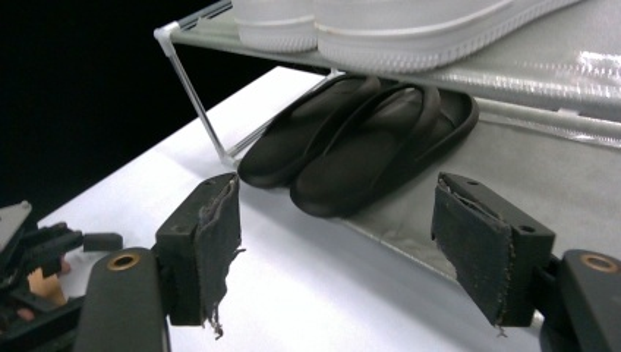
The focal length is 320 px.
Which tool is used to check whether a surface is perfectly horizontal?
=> A spirit level
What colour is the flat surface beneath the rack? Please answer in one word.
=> White
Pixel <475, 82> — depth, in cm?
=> In this image, the depth of pixel <475, 82> is roughly 14.7 centimetres.
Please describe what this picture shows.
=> A two-jawed black gripper with worn pads is positioned in front of a shoe rack that holds black thong-style sandals on its lower shelf and white footwear above.
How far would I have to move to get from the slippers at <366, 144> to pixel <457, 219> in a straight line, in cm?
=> The distance separating the slippers at <366, 144> and pixel <457, 219> is roughly 28.8 centimetres.
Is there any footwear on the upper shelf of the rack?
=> Yes, part of a pair of white shoes is visible on the upper shelf.
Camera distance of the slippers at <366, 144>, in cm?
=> The slippers at <366, 144> appears at a camera distance of 37.2 centimetres.
